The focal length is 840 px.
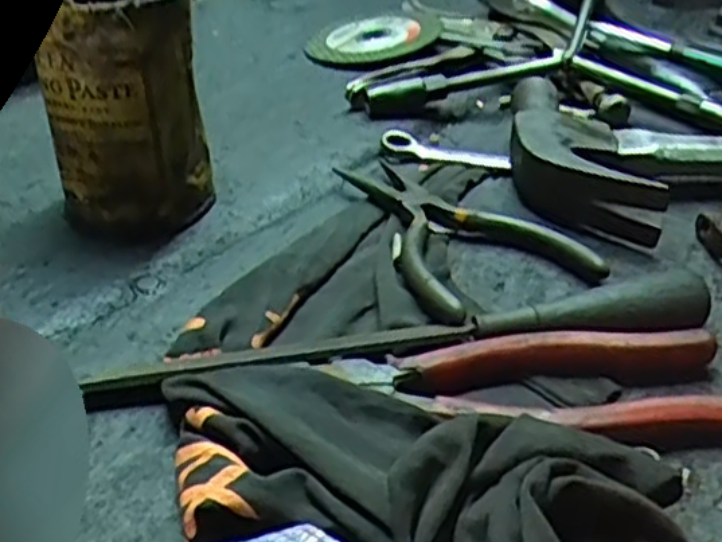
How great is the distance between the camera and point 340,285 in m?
0.385

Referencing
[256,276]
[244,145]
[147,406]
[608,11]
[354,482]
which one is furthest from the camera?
[608,11]

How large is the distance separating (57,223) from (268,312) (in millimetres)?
142

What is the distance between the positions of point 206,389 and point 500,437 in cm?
10.4

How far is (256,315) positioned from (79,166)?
11.9 centimetres

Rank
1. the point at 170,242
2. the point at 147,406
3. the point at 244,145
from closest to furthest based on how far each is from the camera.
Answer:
1. the point at 147,406
2. the point at 170,242
3. the point at 244,145

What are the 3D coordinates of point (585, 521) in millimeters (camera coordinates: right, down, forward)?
(69, 77, 258)

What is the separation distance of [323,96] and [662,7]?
0.794ft

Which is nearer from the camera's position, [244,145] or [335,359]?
[335,359]

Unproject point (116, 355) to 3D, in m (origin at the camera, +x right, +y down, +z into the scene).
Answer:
(-0.100, 0.035, 0.344)

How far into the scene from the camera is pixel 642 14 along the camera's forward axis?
1.992 ft

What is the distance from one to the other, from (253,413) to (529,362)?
0.112 meters

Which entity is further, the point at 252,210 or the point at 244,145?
the point at 244,145

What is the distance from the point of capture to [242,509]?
26.3cm

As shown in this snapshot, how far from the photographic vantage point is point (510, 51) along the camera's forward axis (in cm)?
56.3

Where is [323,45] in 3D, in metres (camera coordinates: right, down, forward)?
(-0.028, -0.167, 0.622)

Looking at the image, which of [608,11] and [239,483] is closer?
[239,483]

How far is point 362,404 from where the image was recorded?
0.993ft

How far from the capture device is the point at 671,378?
0.335m

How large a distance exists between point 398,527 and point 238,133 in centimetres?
30.6

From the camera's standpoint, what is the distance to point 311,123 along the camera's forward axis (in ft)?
1.688

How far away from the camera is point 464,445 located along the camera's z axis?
0.874 ft

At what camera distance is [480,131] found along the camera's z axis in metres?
0.523
